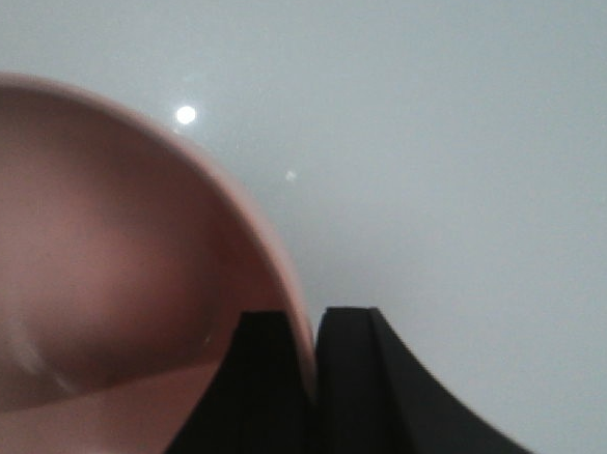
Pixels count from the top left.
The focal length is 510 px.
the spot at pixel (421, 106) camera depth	0.320 metres.
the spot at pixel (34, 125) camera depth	0.124 metres.
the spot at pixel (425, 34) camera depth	0.335 metres.
